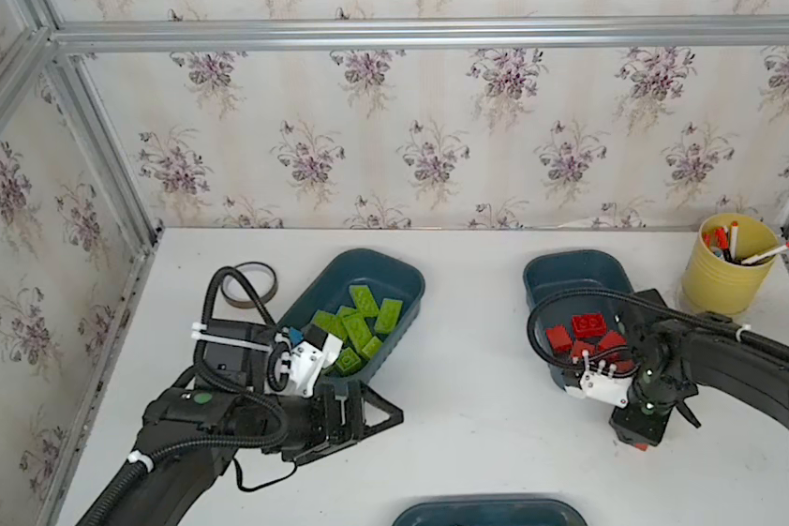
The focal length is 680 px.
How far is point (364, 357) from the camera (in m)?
1.030
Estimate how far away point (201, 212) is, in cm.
123.5
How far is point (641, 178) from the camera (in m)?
1.222
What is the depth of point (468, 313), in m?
1.109
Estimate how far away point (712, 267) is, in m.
1.012
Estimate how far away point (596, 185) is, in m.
1.224
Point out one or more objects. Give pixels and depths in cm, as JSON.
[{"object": "green lego brick upright", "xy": [385, 319], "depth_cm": 109.5}, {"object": "green lego brick", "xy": [362, 295], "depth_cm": 112.2}]
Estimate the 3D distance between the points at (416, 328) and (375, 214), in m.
0.276
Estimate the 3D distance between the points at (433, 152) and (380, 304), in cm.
27.7
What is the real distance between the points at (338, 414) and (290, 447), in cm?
6.0
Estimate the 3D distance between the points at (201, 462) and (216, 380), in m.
0.114
